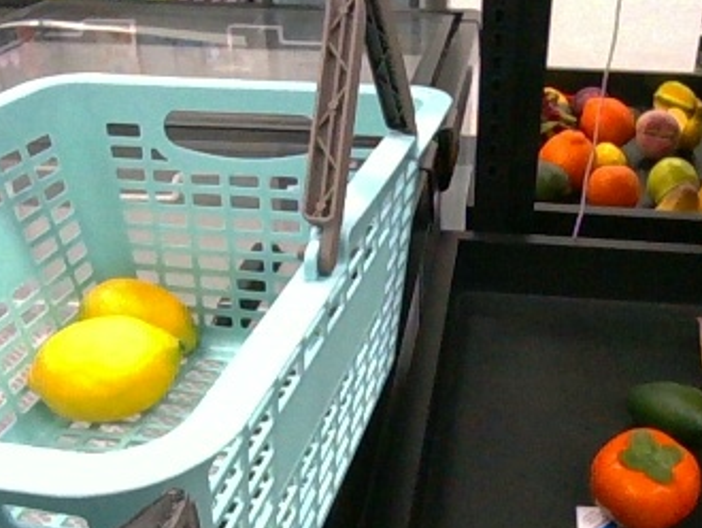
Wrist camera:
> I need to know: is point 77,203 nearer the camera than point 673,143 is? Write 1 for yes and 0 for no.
1
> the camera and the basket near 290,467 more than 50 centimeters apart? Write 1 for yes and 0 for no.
0
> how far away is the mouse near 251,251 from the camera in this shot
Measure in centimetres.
This photo doesn't show any mouse.
